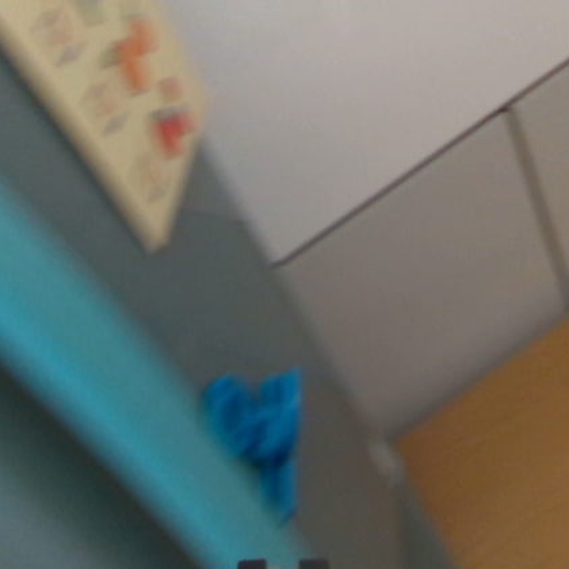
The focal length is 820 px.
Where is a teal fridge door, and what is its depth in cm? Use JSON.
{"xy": [50, 338], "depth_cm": 16.2}
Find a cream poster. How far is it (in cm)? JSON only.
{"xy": [111, 95], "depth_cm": 24.0}
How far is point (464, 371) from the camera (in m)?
0.658
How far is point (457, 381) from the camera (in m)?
0.659
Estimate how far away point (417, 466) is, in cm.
61.1
